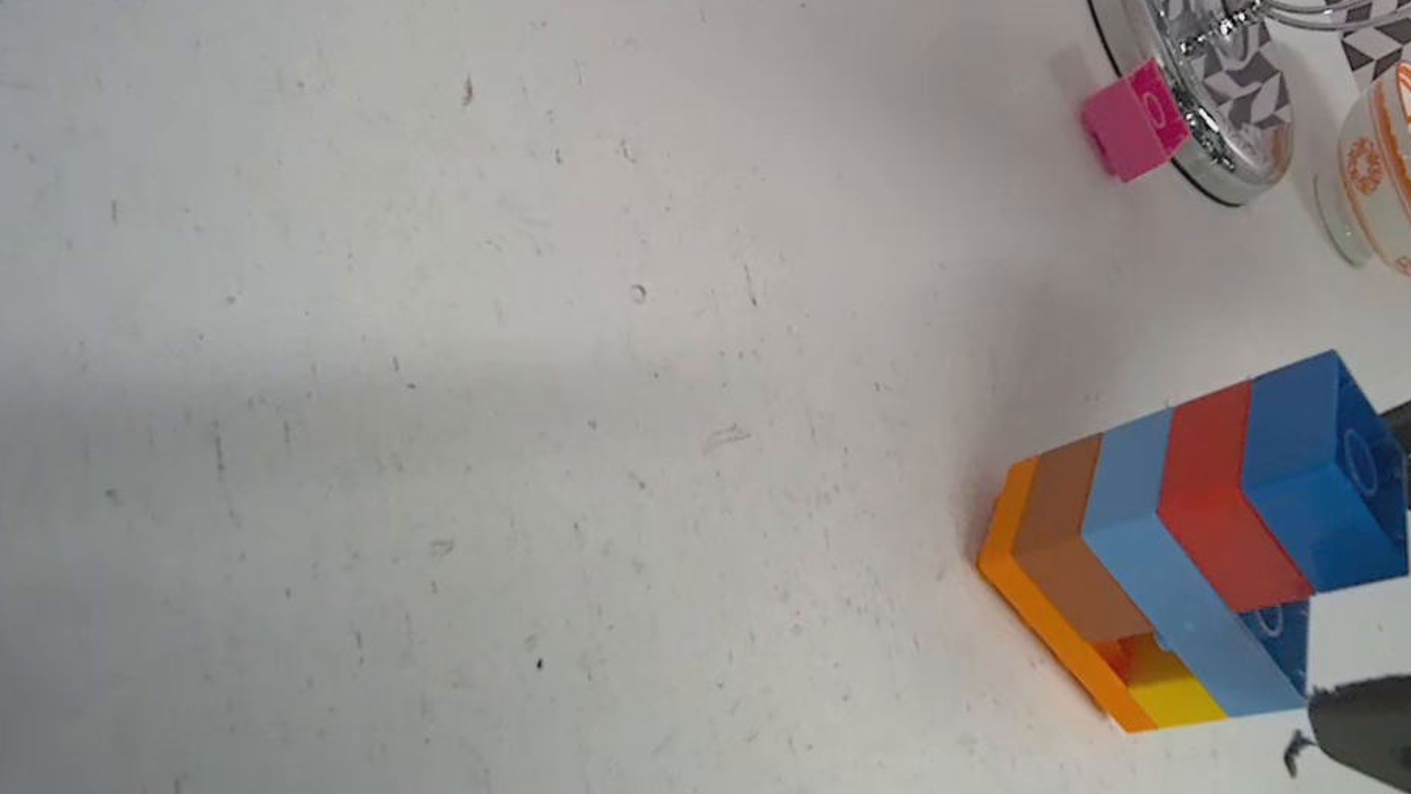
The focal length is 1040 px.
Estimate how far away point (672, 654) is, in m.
0.187
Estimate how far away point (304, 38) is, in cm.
17.6
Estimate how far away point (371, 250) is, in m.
0.173
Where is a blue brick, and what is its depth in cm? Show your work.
Location: (1212, 640)
Endpoints: (1108, 434), (1240, 715)
Span in the image = √((1240 - 1108)² + (715 - 434)²) = 310 px
Physical span ≈ 7.1 cm
Distance from the camera = focal length × physical span / span in the image = 1040 × 7.1 / 310 = 23.8 cm
